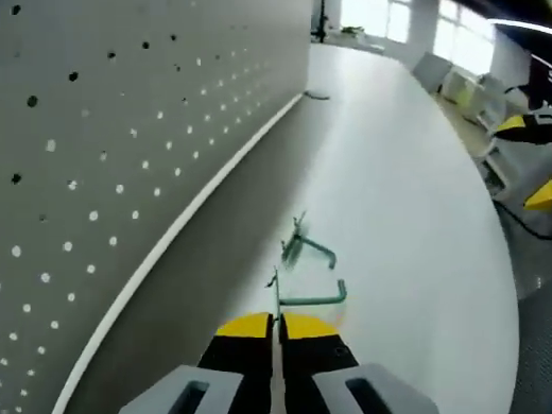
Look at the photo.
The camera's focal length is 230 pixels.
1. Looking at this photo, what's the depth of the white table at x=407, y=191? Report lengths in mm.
around 240 mm
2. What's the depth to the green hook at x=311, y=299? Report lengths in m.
around 0.155 m
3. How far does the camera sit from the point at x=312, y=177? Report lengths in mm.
around 251 mm
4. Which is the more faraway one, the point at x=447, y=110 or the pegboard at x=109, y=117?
the point at x=447, y=110
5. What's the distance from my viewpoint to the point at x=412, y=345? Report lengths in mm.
around 125 mm
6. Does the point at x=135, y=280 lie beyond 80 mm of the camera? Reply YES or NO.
YES
